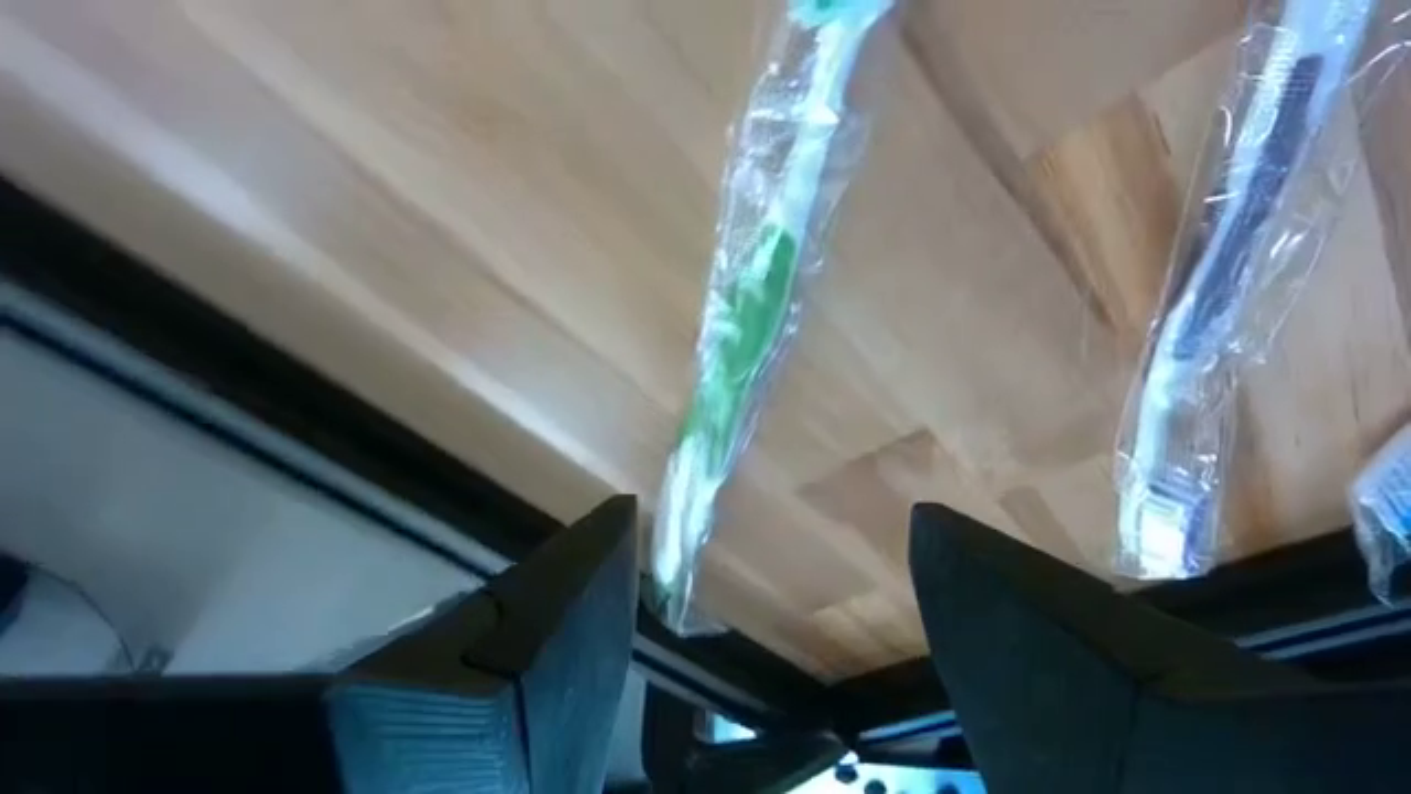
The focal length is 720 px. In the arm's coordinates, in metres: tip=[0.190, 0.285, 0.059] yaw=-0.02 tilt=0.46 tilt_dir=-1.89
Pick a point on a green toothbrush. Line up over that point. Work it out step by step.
Green toothbrush: at (750, 331)
Going straight down, the gripper lands at: (797, 329)
Gap right in the image ≈ -0.009 m
Gap up in the image ≈ 0.002 m
Image right, in the arm's axes = (cos(yaw), sin(yaw)) = (cos(-0.02), sin(-0.02)) = (1.000, -0.020)
Image up, in the arm's axes = (-sin(yaw), cos(yaw)) = (0.020, 1.000)
Move = gap right × image right + gap up × image up = -0.009 × (1.000, -0.020) + 0.002 × (0.020, 1.000) = (-0.009, 0.002) m
Goal = tip + move = (0.190, 0.285) + (-0.009, 0.002) = (0.181, 0.287) m
Length of the move = √((-0.009)² + 0.002²) = 0.009 m
Lined up before the move (within 0.02 m)? 0.009 < 0.02, so yes
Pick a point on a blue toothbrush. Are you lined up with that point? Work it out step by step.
Blue toothbrush: at (1213, 331)
Going straight down, the gripper lands at: (797, 329)
Gap right in the image ≈ 0.080 m
Gap up in the image ≈ 0.005 m
Image right, in the arm's axes = (cos(yaw), sin(yaw)) = (cos(-0.02), sin(-0.02)) = (1.000, -0.020)
Image up, in the arm's axes = (-sin(yaw), cos(yaw)) = (0.020, 1.000)
Move = gap right × image right + gap up × image up = 0.080 × (1.000, -0.020) + 0.005 × (0.020, 1.000) = (0.080, 0.003) m
Goal = tip + move = (0.190, 0.285) + (0.080, 0.003) = (0.270, 0.288) m
Length of the move = √(0.080² + 0.003²) = 0.080 m
Lined up (within 0.02 m)? 0.080 ≥ 0.02, so no
